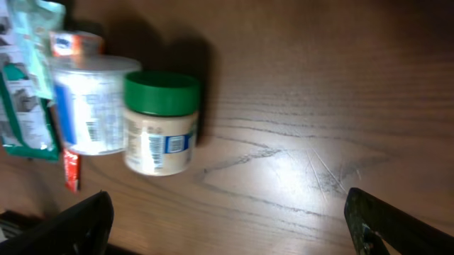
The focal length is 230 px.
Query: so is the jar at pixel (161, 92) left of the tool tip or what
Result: Yes.
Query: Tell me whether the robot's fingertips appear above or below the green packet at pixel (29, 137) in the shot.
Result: Below.
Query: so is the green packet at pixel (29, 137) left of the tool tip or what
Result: Yes.
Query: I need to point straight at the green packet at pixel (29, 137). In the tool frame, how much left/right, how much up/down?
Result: 312 mm left, 95 mm down.
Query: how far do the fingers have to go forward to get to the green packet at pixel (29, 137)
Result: 247 mm forward.
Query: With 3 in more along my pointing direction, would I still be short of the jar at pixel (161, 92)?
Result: Yes.
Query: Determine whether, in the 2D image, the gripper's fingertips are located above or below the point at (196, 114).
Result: Below.
